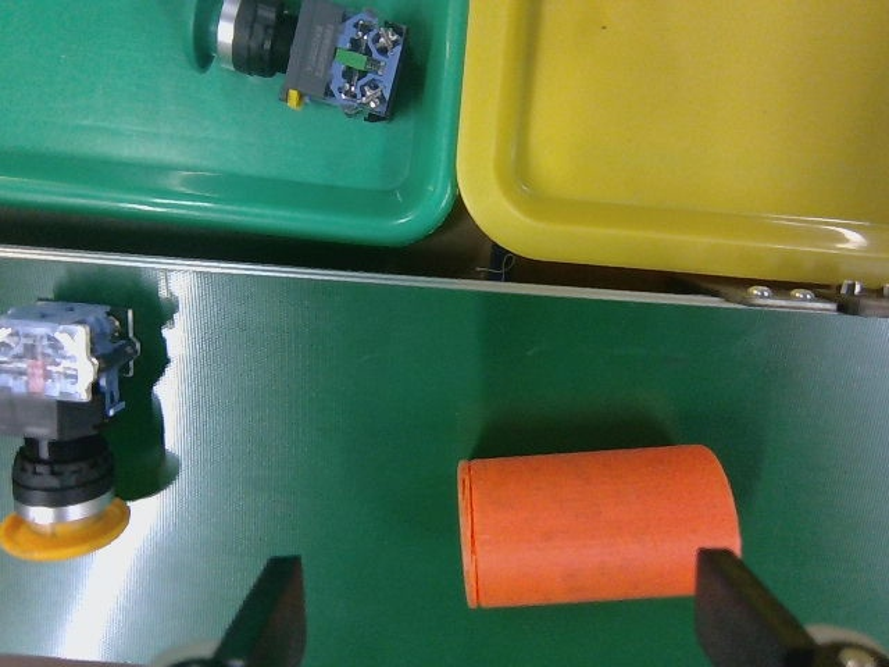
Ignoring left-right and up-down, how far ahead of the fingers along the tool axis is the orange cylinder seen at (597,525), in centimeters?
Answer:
2.9 cm
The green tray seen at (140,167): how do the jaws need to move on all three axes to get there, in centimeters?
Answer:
13.8 cm to the left; 11.3 cm up; 11.7 cm forward
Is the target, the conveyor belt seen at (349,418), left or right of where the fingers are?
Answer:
left
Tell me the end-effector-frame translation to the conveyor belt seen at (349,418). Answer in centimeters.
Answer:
4.5 cm to the left; 2.2 cm up; 6.1 cm forward
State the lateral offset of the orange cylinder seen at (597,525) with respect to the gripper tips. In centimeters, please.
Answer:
3.2 cm to the right
